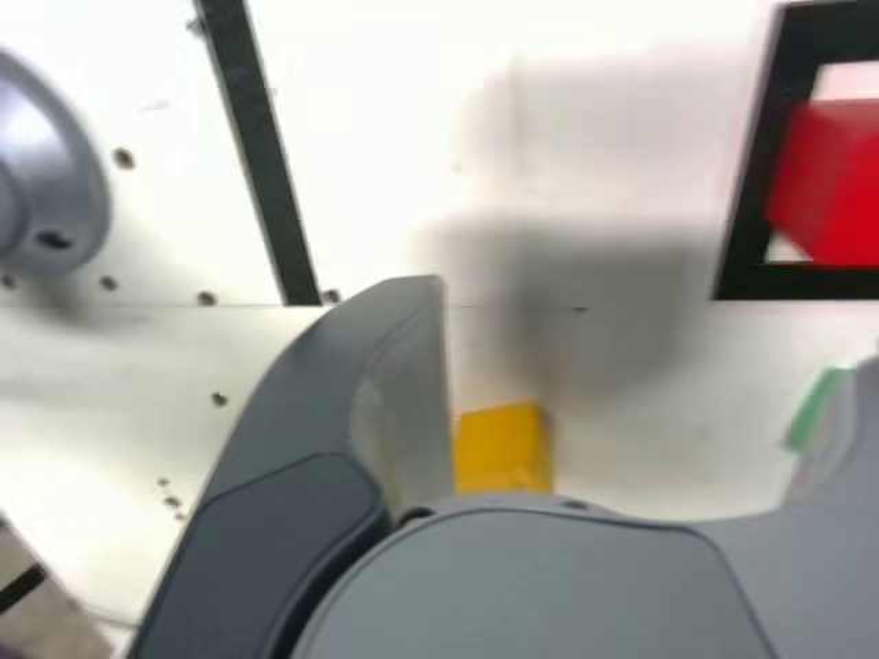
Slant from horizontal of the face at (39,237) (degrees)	34°
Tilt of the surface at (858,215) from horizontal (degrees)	10°
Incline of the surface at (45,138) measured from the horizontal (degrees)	35°
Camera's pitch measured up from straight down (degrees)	35°
